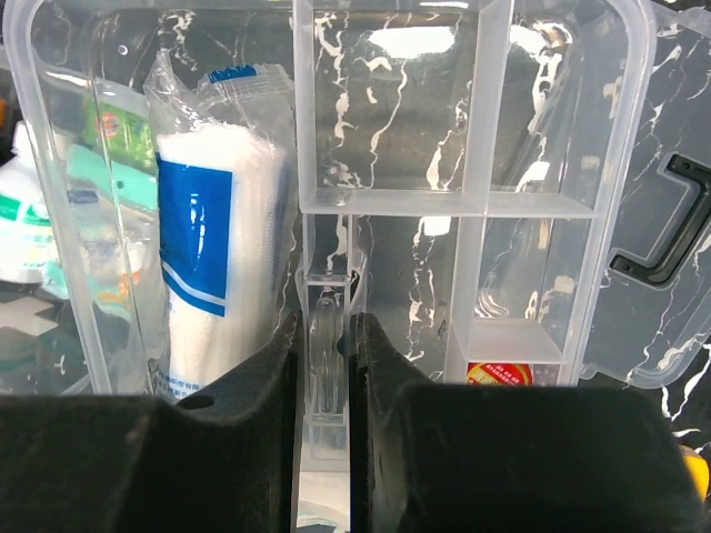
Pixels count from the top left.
The z-distance from the camera to point [229, 22] is 0.28 metres.
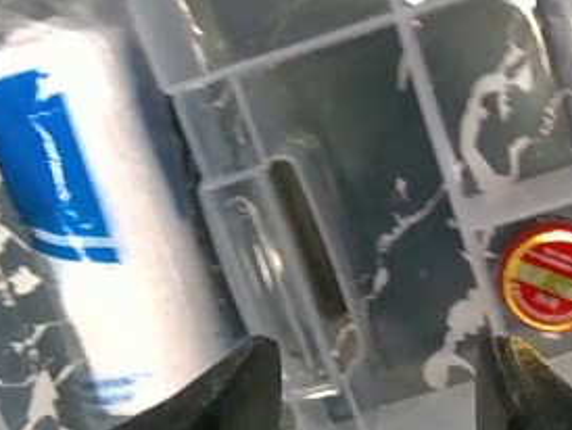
The z-distance from the camera to point [516, 335] is 0.19 metres.
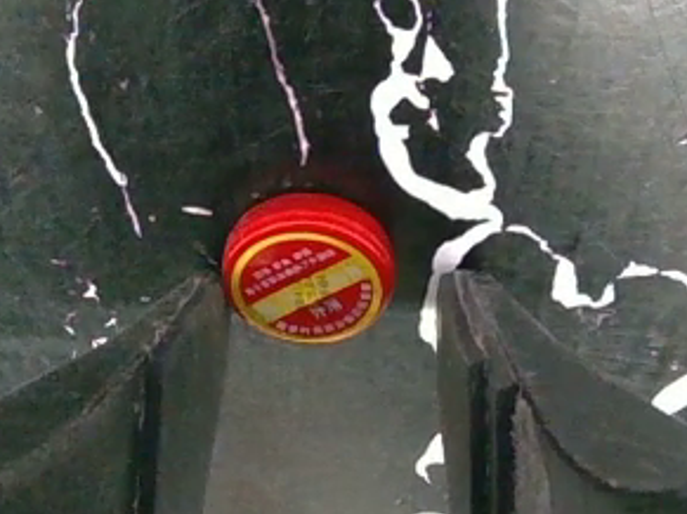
The z-distance from the camera to point [301, 406] is 0.17 metres.
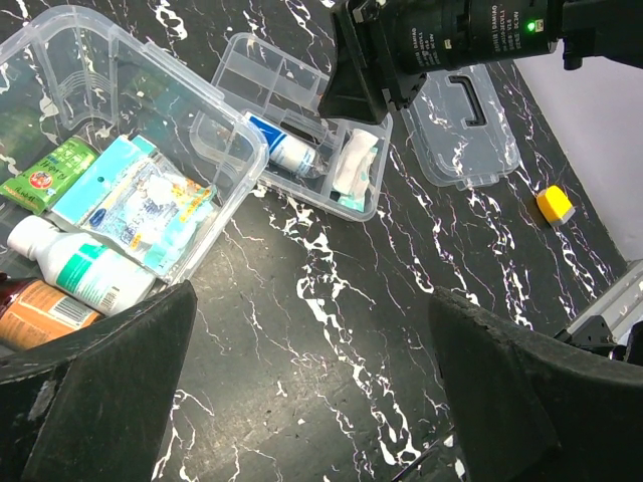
The z-distance from the camera to point [639, 157] is 0.61 metres.
